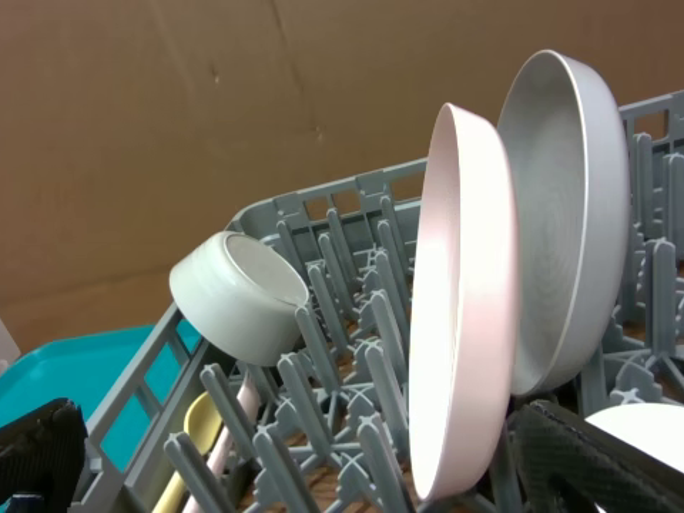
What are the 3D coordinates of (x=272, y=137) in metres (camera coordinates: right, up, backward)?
(-0.091, 0.155, -0.597)

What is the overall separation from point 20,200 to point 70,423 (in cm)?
78.6

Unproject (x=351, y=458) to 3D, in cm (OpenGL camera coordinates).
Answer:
(0.5, -12.6, -29.1)

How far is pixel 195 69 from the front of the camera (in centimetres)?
56.6

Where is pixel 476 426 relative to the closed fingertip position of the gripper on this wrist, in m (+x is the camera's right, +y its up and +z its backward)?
(0.050, -0.017, -0.050)

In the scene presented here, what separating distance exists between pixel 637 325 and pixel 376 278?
20.2cm

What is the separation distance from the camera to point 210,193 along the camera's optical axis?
64.9 cm

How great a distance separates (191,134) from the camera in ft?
2.00

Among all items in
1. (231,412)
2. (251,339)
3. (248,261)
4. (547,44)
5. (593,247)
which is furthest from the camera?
(547,44)

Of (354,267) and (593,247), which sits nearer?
(593,247)

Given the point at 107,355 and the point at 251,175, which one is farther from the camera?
the point at 251,175

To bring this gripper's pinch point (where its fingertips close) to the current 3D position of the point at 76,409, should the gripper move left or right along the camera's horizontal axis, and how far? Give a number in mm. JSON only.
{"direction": "left", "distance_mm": 45}

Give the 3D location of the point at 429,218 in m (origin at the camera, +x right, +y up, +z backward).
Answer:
(0.056, 0.025, -0.307)

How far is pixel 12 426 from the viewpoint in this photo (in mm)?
72

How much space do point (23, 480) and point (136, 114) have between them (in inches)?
24.66

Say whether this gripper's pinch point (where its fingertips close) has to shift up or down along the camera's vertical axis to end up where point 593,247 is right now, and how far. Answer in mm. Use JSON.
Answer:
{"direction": "up", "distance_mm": 38}

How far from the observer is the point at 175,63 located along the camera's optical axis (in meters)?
0.57

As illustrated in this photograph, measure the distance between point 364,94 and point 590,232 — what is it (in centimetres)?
43.2

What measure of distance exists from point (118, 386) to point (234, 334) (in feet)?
0.26

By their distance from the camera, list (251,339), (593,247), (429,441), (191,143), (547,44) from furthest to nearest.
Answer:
(191,143) → (547,44) → (251,339) → (429,441) → (593,247)

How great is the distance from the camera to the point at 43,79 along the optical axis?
1.968ft

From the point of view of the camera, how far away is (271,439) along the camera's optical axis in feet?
0.69

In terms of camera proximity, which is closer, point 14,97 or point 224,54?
point 224,54

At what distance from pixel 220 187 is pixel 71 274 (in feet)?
1.13

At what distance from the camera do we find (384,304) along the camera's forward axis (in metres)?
0.29

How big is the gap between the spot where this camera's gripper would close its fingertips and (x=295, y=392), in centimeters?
18.4

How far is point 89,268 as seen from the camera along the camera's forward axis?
748 millimetres
